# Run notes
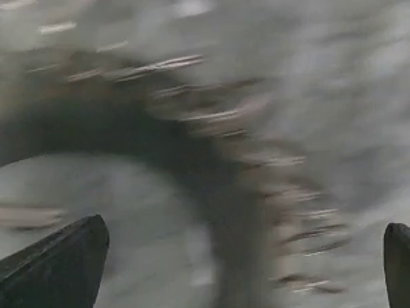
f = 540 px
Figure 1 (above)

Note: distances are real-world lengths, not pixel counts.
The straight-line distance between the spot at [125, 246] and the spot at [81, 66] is 0.05 m.
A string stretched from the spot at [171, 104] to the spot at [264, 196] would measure 0.04 m.
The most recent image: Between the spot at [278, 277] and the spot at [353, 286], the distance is 0.03 m.
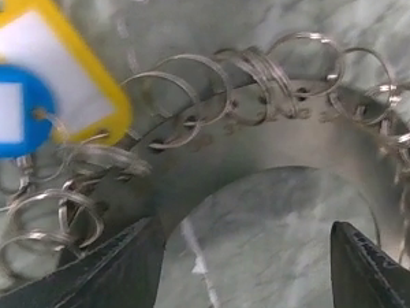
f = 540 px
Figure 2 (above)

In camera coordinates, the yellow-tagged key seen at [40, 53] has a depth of 0.13 m.
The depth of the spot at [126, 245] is 0.12 m.
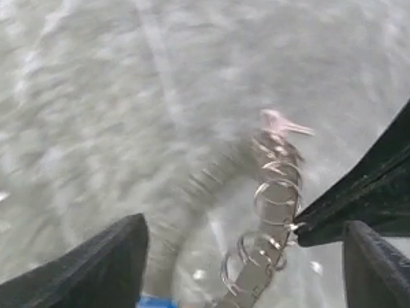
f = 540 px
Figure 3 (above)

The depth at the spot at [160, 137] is 0.41 m.
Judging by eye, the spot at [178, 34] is 0.46 m from the camera.
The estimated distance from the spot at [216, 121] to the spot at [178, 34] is 0.08 m.
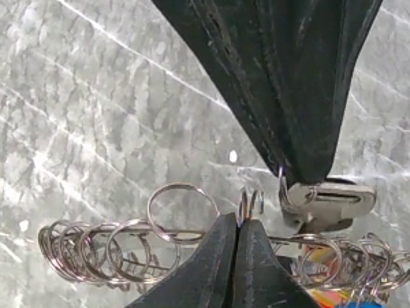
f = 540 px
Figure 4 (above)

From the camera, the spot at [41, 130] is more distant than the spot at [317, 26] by 0.27 m.
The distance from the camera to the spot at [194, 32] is 0.11 m.
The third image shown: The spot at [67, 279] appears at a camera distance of 0.10 m.
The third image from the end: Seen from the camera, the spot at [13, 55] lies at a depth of 0.13 m.
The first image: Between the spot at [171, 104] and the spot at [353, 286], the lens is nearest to the spot at [171, 104].
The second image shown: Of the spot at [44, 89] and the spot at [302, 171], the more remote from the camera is the spot at [302, 171].
